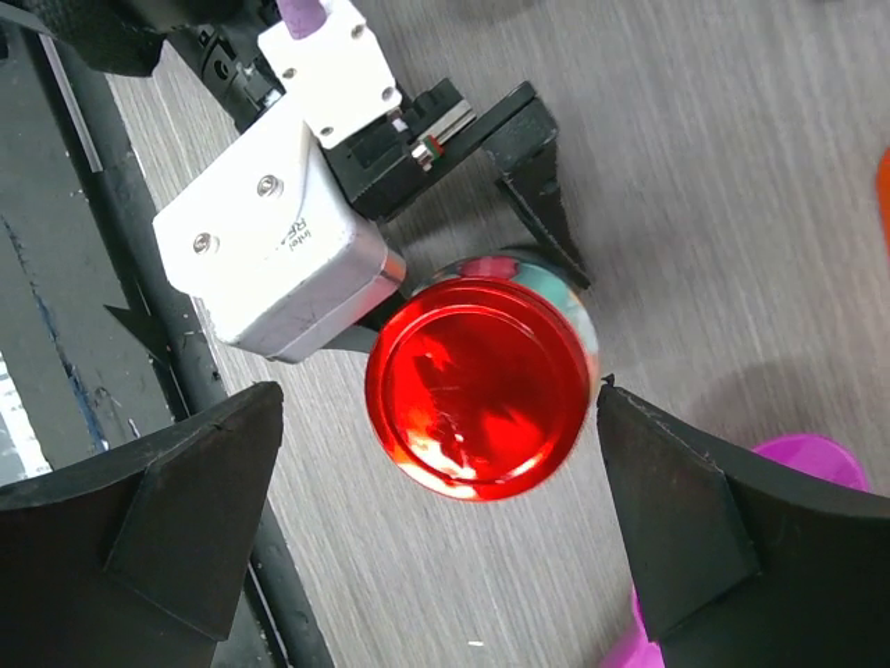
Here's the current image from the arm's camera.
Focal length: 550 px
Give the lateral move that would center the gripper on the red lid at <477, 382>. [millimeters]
About 11 mm to the right.
